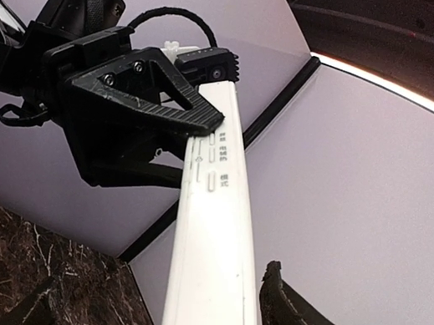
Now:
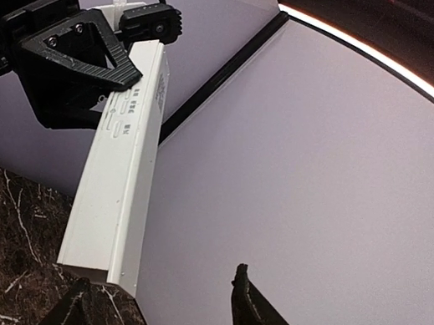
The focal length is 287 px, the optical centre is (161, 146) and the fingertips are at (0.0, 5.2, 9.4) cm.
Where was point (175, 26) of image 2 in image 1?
[231, 71]
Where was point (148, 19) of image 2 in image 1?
[205, 63]
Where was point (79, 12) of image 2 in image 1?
[132, 52]
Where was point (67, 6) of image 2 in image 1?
[119, 44]
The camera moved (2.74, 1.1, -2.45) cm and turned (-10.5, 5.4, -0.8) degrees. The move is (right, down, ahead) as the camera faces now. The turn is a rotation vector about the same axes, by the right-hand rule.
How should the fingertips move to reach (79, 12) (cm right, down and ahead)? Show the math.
Match in image 1: (132, 52)
Lens distortion: too large to triangulate
Depth by eye: about 18.8 cm
Right of the camera: about -6.0 cm
Down from the camera: about -9.7 cm
Offset = (right, down, depth) - fingertips = (-6.0, -9.7, 18.8) - (0.0, 5.2, 9.4) = (-6.0, -14.9, 9.4) cm
Between the fingers? no
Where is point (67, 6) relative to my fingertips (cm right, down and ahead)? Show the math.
Match in image 1: (119, 44)
Lens distortion: too large to triangulate
Depth by eye: about 18.3 cm
Right of the camera: about -6.8 cm
Down from the camera: about -10.1 cm
Offset = (right, down, depth) - fingertips = (-6.8, -10.1, 18.3) - (0.0, 5.2, 9.4) = (-6.8, -15.3, 8.9) cm
Between the fingers? no
